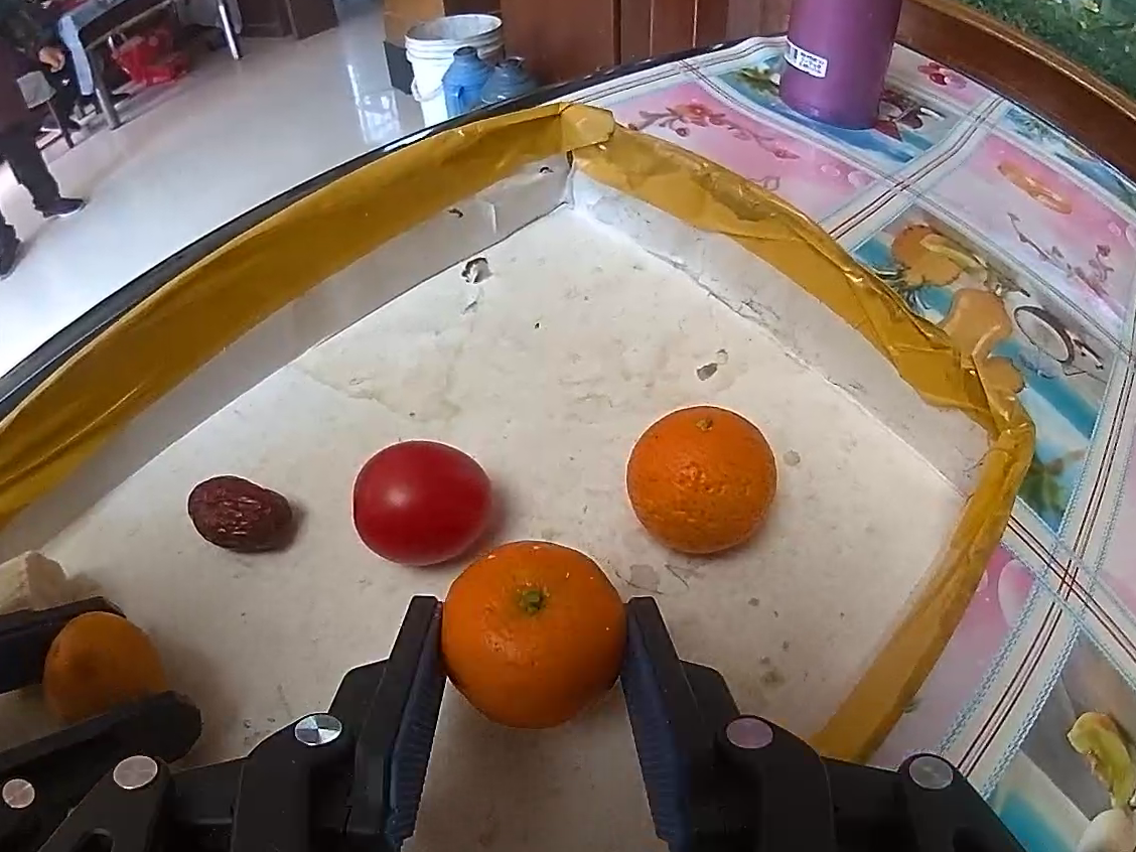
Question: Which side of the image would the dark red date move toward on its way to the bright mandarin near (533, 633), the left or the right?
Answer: right

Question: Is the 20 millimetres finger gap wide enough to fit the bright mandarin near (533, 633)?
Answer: No.

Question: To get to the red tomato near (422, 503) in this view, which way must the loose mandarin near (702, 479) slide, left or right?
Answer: left

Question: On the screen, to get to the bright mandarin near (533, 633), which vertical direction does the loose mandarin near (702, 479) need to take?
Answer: down

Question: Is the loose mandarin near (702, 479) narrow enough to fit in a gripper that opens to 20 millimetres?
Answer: No.

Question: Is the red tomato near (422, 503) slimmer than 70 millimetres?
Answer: Yes.

